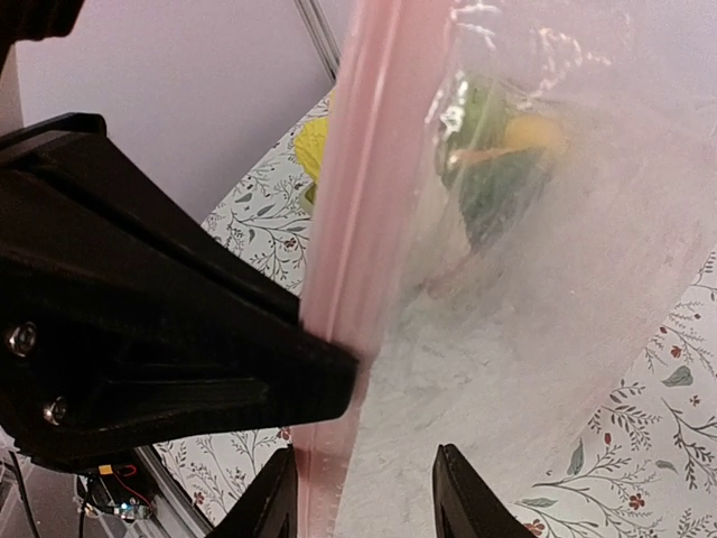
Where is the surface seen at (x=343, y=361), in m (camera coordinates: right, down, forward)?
(-0.003, 0.017, 0.066)

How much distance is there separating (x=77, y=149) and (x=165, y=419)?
0.188 ft

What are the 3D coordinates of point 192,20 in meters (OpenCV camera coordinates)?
(-0.267, -0.392, 0.480)

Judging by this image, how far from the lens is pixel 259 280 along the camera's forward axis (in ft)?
0.220

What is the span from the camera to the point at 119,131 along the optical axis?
46.4 centimetres

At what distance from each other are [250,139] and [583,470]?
69.5cm

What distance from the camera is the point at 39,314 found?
0.166ft

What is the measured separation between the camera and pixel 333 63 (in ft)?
2.382

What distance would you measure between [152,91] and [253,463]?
0.530 m

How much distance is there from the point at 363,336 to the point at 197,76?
62.5 centimetres

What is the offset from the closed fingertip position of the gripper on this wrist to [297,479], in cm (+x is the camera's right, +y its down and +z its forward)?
(-1.9, 0.7, 0.2)

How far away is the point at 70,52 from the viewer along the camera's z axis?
14.01 inches

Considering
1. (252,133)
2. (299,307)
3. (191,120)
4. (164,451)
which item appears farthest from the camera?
(252,133)

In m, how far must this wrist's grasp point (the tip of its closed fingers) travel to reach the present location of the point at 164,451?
0.399

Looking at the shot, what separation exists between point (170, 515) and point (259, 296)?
1.373 ft

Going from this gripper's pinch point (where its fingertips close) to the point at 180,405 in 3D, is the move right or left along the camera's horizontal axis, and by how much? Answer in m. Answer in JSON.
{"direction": "left", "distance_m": 0.037}

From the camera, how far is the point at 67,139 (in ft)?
0.201

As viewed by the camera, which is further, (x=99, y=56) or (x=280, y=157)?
(x=280, y=157)

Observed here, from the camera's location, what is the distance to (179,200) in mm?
588

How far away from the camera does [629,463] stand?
0.754 feet

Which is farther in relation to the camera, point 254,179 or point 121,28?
point 254,179

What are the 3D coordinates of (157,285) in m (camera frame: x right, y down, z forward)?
(-0.031, 0.003, 0.053)

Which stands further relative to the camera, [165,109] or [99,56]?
[165,109]

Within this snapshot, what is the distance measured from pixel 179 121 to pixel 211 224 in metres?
0.179

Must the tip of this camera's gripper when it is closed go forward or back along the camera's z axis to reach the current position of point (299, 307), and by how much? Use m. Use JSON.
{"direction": "back", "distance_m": 0.025}

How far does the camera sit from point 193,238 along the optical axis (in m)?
0.064

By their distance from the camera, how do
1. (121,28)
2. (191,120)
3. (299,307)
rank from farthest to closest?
(191,120)
(121,28)
(299,307)
